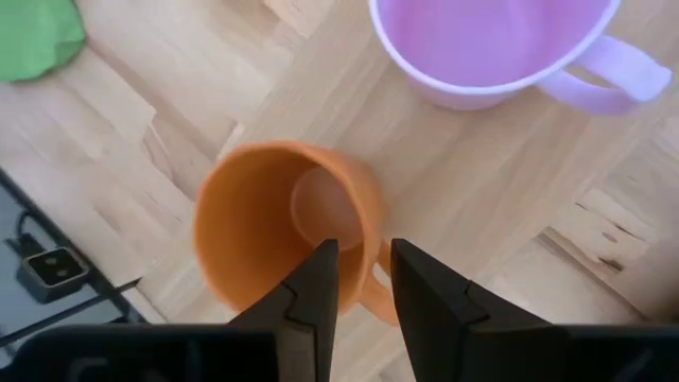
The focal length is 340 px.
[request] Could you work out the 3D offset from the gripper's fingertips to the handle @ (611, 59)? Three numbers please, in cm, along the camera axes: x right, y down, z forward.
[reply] (8.5, -6.5, 0.9)
